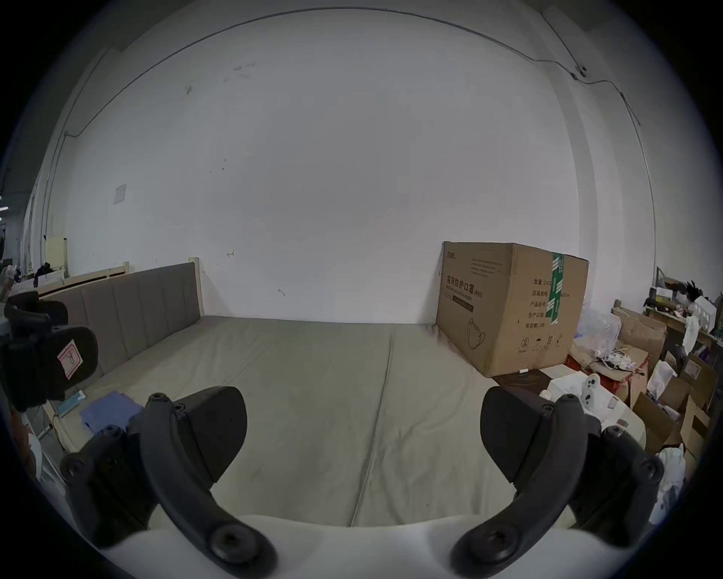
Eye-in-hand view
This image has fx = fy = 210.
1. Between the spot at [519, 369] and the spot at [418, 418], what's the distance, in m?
0.52 meters.
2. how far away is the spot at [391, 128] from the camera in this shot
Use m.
1.01 meters.
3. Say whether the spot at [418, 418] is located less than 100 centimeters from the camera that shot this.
Yes.
